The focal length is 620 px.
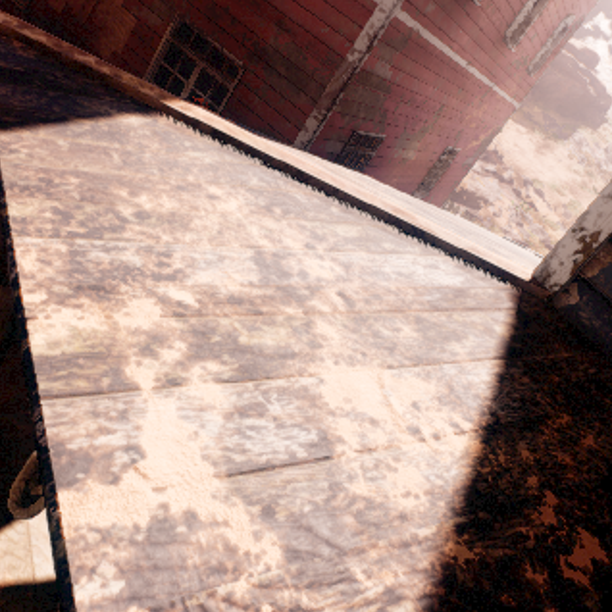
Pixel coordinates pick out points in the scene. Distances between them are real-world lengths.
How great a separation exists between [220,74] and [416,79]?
3.25 metres

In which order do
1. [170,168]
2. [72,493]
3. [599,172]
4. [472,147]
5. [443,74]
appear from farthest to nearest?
[599,172]
[472,147]
[443,74]
[170,168]
[72,493]

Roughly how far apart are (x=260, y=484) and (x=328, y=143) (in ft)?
25.4

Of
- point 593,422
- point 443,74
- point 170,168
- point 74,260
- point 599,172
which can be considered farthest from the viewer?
point 599,172

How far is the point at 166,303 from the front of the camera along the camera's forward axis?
1.95m

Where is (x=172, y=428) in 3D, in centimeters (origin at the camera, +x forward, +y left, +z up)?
(157, 33, -30)

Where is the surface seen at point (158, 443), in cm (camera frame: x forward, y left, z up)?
(152, 35, -33)

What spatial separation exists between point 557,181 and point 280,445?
30.7 m

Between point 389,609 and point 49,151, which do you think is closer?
point 389,609

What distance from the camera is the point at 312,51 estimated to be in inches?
309

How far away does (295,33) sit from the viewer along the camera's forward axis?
7.90 meters

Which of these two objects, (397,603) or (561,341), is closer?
(397,603)

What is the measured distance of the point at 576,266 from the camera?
2.86 metres

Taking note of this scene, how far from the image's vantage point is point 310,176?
9.86 feet

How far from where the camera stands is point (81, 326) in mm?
1745

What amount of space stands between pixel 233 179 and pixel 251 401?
1.34 meters

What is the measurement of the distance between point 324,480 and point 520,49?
14.2 metres

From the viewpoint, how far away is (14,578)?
13.0ft

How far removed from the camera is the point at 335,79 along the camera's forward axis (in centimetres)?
775

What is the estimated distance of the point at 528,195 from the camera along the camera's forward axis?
27.2 metres

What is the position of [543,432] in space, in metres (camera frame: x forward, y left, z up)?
(2.10, -0.81, -0.42)

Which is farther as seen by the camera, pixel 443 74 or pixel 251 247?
pixel 443 74

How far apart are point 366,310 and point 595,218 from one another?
1.31m
